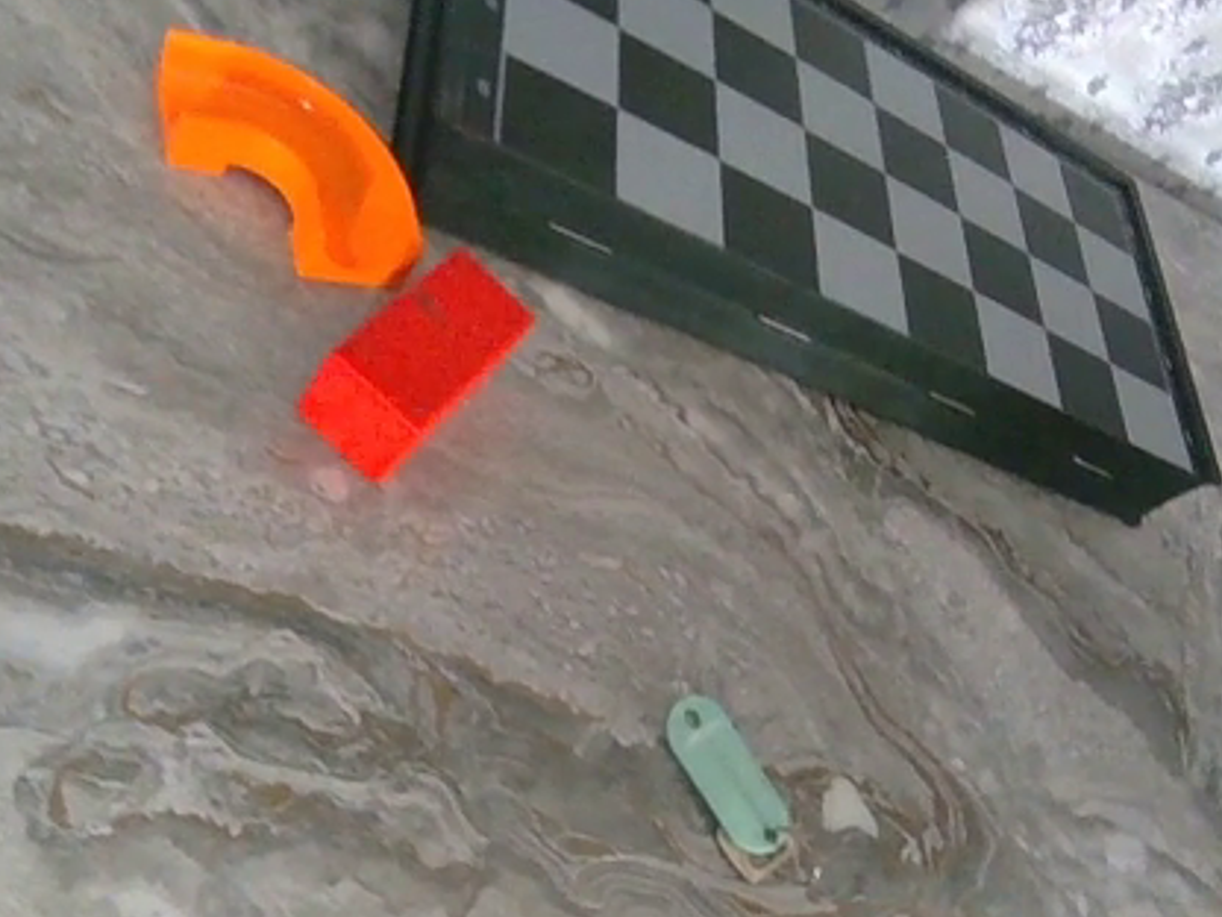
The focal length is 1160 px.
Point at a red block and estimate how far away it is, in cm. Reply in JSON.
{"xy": [415, 362], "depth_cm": 29.2}
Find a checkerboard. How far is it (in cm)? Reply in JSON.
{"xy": [806, 177], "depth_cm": 40.7}
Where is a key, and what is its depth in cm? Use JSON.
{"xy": [727, 774], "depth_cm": 32.4}
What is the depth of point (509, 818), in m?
0.288
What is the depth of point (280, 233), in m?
0.325
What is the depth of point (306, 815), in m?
0.261
